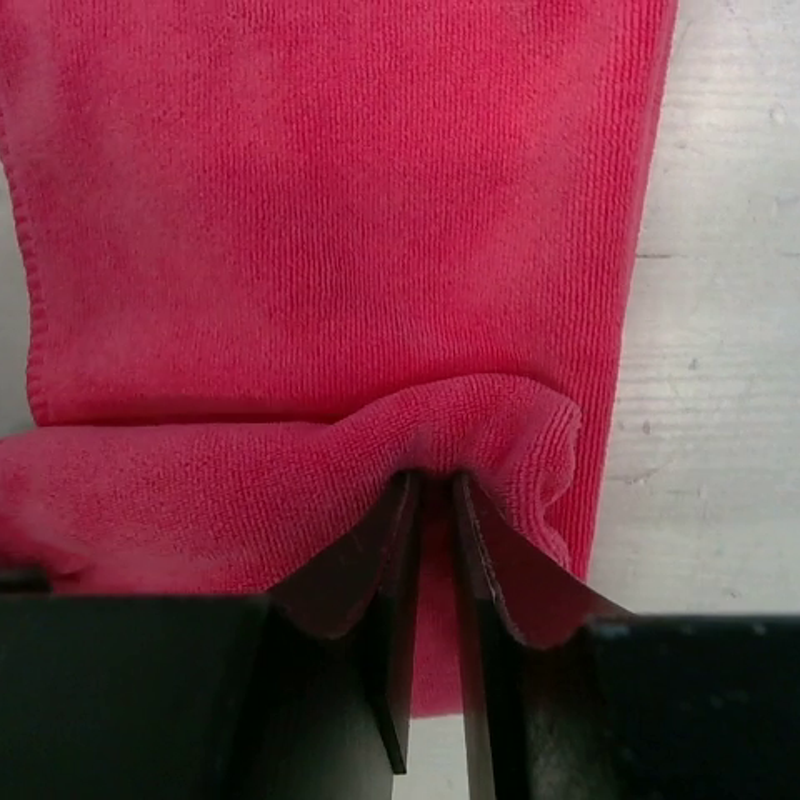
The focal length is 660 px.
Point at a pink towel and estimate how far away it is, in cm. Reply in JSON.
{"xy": [329, 232], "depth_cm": 14.8}
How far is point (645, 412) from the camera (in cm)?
16.9
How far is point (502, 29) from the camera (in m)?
0.135
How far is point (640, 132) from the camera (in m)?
0.135
